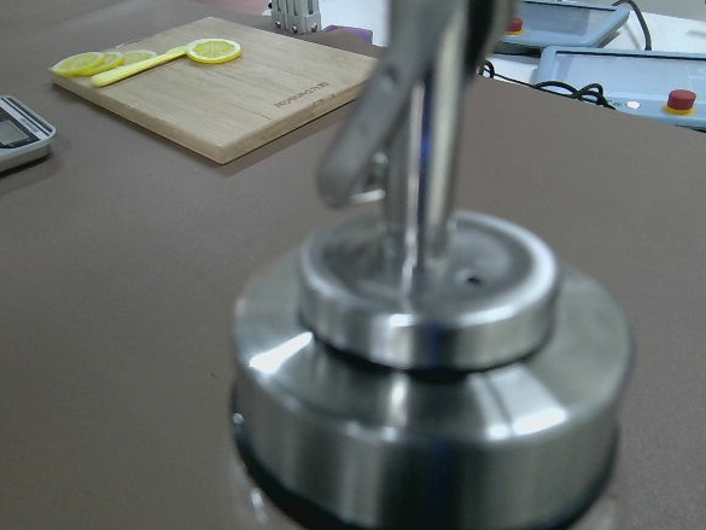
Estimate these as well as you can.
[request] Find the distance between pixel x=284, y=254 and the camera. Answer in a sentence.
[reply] It's 36.8 cm away.
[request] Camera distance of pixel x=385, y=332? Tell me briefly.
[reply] 13.8 cm.
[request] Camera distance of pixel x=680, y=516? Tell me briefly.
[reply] Around 22.7 cm.
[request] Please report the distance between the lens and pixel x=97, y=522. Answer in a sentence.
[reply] The camera is 23.4 cm from pixel x=97, y=522.
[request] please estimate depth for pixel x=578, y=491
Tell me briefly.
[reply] Roughly 17.6 cm from the viewpoint.
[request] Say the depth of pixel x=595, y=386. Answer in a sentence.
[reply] Its depth is about 20.2 cm.
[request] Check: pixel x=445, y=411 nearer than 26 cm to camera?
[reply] Yes
